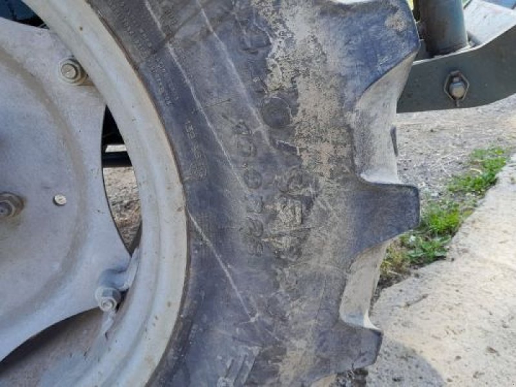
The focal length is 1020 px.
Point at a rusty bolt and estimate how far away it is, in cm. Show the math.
Position in the image: (456, 86)
Endpoints: (455, 71), (458, 106)
Span in pixels = √((458 − 455)² + (106 − 71)²) = 35 px
Actual span ≈ 4.5 cm
Depth = focal length × actual span / span in pixels = 1020 × 4.5 / 35 = 131.1 cm
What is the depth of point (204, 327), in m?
1.062
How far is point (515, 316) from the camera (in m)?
1.411
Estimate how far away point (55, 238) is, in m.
1.158
